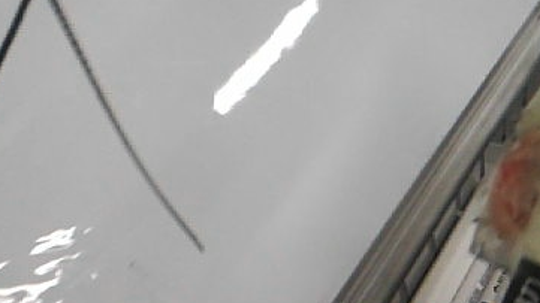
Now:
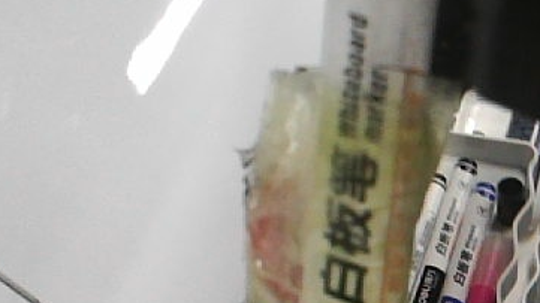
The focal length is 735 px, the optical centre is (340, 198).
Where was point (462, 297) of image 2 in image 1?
out of view
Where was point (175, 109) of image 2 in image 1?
[317, 112]
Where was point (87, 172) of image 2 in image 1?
[245, 146]
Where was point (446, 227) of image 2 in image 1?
hidden
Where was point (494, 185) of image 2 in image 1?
out of view
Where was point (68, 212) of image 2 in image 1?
[227, 174]
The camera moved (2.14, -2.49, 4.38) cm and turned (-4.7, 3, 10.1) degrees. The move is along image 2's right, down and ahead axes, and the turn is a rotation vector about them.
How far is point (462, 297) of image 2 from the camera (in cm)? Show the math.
In image 1: out of view, so can't triangulate
Estimated depth: about 41.0 cm
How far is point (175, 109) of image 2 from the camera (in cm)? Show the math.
In image 1: (317, 112)
Lens distortion: small
Corrected for the turn = (317, 112) rotated by (4.7, -3, -10.1) degrees = (258, 59)
Shift in x = 258 - 175 = 83 px
Pixels from centre = 258 - 340 = -82 px
Depth = (focal length * move right - pixels from centre * move ahead) / shift = (735 * 2.14 - (-82) * 4.38) / 83 = (1572.9 - (-359.16)) / 83 = 1932.06 / 83 = 23.3 cm
